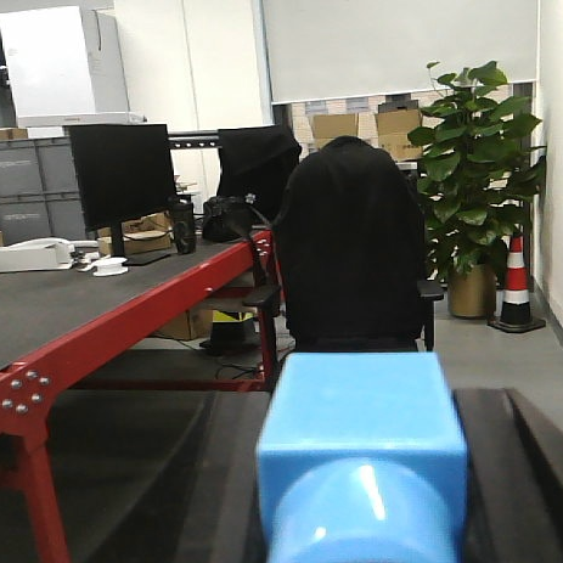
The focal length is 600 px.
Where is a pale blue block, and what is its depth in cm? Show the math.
Location: (361, 421)
Edges: (257, 468), (468, 468)
Apparent size = 468 - 257 = 211 px
Real size: about 2.9 cm
Distance = focal length * real size / apparent size = 600 * 2.9 / 211 = 8.2 cm
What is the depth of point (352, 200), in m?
2.075
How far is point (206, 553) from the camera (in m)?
0.075
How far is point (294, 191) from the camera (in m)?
2.104
